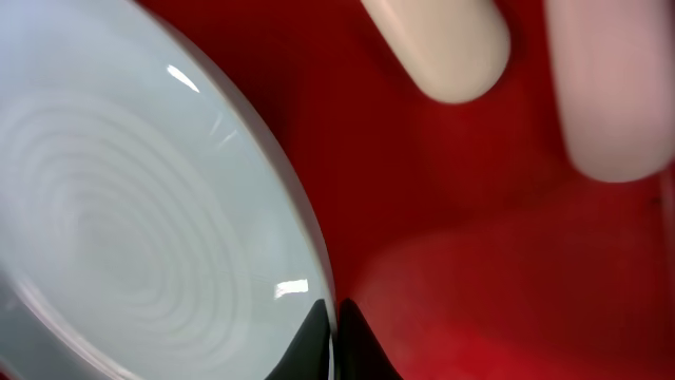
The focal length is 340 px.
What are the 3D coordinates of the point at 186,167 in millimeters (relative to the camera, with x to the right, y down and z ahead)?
(-48, -7, 110)

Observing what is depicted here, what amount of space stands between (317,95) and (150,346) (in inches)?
5.00

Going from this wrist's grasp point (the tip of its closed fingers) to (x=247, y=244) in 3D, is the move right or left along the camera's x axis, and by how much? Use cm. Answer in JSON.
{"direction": "left", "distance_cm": 2.9}

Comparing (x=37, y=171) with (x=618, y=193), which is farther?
(x=37, y=171)

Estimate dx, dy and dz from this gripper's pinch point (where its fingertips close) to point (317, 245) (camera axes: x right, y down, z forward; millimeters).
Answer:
(-5, -17, 16)

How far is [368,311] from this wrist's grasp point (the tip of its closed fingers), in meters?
0.028

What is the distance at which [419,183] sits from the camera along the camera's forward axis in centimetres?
9.7

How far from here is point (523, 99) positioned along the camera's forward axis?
83mm

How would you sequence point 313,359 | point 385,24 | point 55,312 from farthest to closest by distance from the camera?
point 55,312 → point 385,24 → point 313,359

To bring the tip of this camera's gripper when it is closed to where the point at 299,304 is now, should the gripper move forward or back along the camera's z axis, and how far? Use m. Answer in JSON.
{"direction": "forward", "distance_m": 0.020}

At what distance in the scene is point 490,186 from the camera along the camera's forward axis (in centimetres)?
9.2

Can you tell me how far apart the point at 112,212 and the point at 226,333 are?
2.42 inches

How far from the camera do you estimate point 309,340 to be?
68 millimetres

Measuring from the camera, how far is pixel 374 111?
93 millimetres

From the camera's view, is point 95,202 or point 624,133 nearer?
point 624,133

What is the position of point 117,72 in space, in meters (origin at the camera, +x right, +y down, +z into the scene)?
(-0.066, -0.036, 0.104)

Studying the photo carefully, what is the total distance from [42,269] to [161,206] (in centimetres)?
7.5

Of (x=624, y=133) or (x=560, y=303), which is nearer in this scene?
(x=624, y=133)

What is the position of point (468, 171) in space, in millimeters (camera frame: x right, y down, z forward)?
(37, -5, 93)

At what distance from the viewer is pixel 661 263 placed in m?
0.088

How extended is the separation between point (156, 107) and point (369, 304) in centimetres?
9.4

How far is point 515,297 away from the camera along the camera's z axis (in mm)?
103

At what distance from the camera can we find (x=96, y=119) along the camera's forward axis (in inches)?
4.42

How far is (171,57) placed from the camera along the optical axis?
0.098 metres

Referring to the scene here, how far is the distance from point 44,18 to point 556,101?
14.7 centimetres

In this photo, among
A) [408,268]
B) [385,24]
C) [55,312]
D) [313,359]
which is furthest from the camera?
[55,312]

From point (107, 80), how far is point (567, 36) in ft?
0.410
